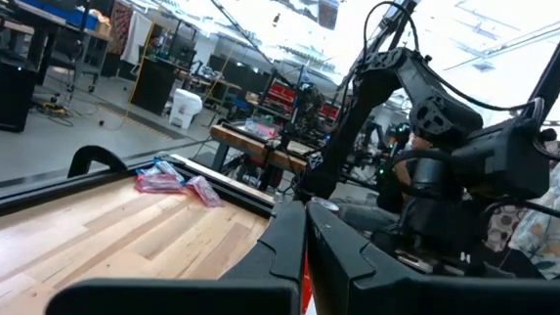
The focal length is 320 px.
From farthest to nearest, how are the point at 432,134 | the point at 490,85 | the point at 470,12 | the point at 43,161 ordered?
the point at 490,85 > the point at 470,12 > the point at 43,161 > the point at 432,134

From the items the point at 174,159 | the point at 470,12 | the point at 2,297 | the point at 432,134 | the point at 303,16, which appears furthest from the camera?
the point at 303,16

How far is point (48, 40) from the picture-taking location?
3600 millimetres

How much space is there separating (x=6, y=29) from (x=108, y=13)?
81.51 inches

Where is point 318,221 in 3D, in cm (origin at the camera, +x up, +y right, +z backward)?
(-1.8, 1.0, -8.7)

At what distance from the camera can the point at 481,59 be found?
173.55 inches

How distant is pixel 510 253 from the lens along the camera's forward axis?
276.7 centimetres

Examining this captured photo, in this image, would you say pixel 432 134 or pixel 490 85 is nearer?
pixel 432 134

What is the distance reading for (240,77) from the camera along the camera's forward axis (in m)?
5.251

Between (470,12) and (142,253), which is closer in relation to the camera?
(142,253)

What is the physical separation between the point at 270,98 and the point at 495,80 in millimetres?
3121

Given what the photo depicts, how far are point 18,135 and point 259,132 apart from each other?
2.282 metres

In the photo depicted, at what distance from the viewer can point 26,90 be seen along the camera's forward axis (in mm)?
2790

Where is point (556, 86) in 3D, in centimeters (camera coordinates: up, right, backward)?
(14.2, 55.4, -63.2)

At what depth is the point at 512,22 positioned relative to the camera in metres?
3.787

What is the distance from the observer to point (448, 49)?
4.449 m

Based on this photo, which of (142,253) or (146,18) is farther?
(146,18)

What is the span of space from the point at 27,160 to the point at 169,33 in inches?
129.82

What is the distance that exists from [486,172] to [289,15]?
5.049m

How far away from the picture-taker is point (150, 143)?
13.578ft

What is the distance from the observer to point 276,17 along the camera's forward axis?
4864 mm

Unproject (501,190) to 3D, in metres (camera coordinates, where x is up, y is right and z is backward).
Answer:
(-0.031, 0.213, -0.301)

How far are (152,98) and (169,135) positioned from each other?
1.069m
